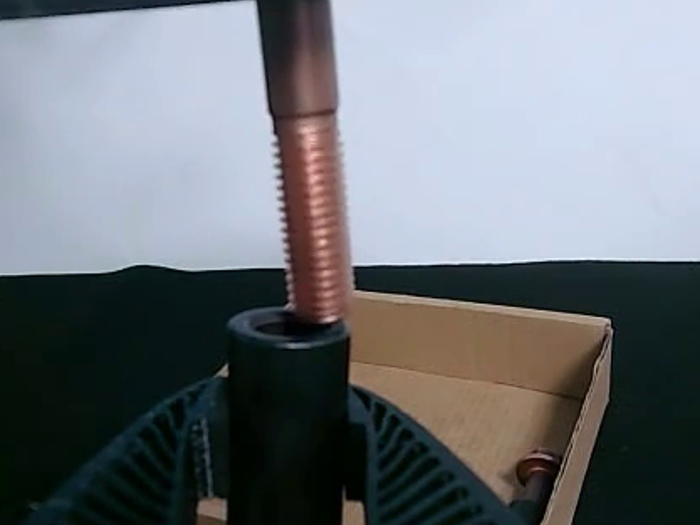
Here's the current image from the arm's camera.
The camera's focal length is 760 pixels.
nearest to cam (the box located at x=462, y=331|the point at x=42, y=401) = box located at x=462, y=331
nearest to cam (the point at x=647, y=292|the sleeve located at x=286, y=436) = sleeve located at x=286, y=436
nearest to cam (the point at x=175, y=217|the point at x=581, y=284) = point at x=581, y=284
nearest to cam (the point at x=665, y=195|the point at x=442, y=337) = point at x=442, y=337
